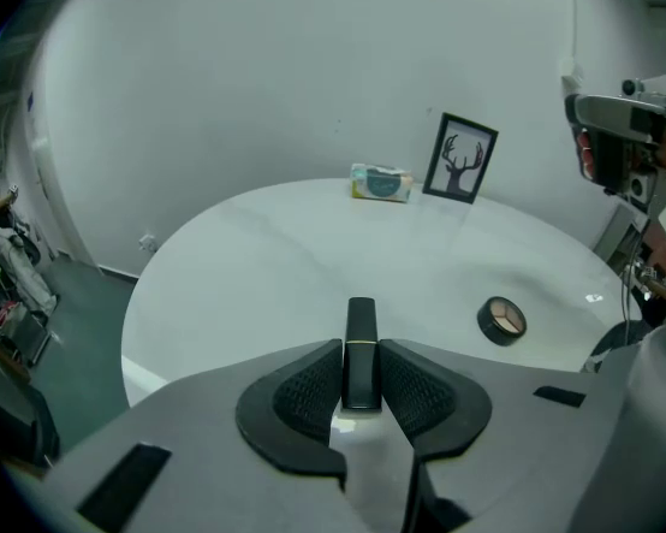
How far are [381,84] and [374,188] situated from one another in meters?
0.316

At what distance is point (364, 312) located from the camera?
120 mm

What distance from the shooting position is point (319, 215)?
0.939 ft

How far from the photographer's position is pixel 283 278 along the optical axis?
0.185m

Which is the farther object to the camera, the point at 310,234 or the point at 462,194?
the point at 462,194

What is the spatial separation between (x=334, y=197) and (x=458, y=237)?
244mm

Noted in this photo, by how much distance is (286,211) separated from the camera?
0.966ft

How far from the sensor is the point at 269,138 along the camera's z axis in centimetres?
45.2

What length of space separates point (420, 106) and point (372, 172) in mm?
296

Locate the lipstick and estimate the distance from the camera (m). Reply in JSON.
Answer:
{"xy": [360, 342], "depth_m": 0.109}

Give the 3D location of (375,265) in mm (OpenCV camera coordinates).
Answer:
(49, -1, 205)

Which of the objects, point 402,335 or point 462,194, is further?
point 462,194

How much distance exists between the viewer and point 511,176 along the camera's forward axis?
40.8 cm

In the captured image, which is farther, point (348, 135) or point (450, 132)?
point (348, 135)

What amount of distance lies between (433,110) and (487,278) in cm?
47.8

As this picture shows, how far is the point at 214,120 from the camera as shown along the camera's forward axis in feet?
1.356

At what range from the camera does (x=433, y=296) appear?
0.170 metres

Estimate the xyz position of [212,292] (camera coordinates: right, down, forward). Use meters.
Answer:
(-0.120, 0.027, 0.166)
